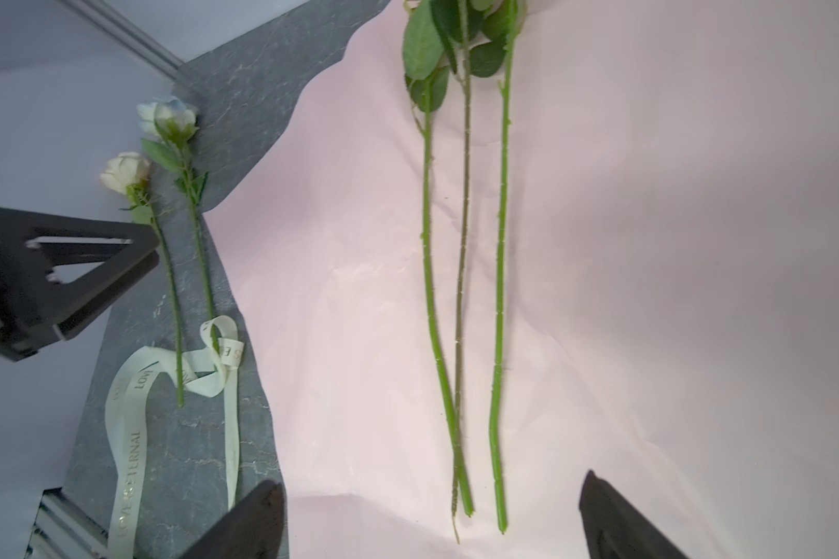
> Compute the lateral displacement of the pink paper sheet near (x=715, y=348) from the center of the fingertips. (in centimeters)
right: 16.6 centimeters
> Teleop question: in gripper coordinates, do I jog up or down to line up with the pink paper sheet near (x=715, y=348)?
down
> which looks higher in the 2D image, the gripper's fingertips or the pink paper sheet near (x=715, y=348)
the pink paper sheet near (x=715, y=348)
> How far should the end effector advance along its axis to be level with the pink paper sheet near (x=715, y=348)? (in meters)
approximately 0.105 meters
